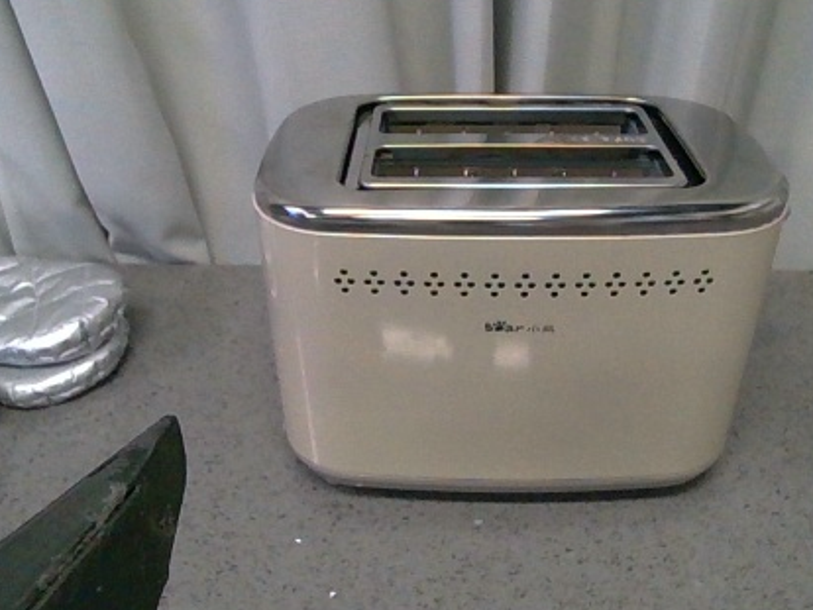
**Question:** Where is the toaster left-right relative to the gripper fingers, and how far? Reply in plain English.
**Answer:** Should be 1.2in to the right.

**Question:** Is the gripper going to be short of the toaster even after moving 20in in the direction it points? (Y/N)
**Answer:** N

